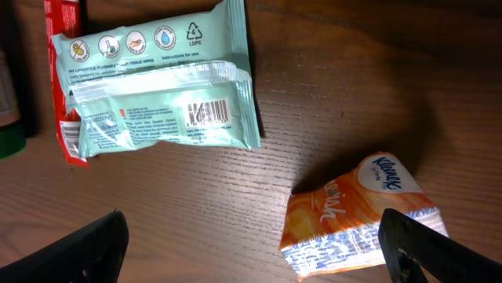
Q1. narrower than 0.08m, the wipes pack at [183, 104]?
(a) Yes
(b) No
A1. (a) Yes

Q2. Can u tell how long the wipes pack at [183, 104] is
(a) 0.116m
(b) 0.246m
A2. (a) 0.116m

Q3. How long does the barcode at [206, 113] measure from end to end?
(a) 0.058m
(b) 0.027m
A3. (b) 0.027m

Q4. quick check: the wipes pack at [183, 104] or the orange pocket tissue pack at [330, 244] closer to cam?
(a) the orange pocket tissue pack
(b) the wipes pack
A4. (a) the orange pocket tissue pack

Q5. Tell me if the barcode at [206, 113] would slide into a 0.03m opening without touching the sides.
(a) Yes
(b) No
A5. (a) Yes

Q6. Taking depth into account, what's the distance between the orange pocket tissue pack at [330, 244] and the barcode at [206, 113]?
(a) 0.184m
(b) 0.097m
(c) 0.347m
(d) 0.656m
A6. (b) 0.097m

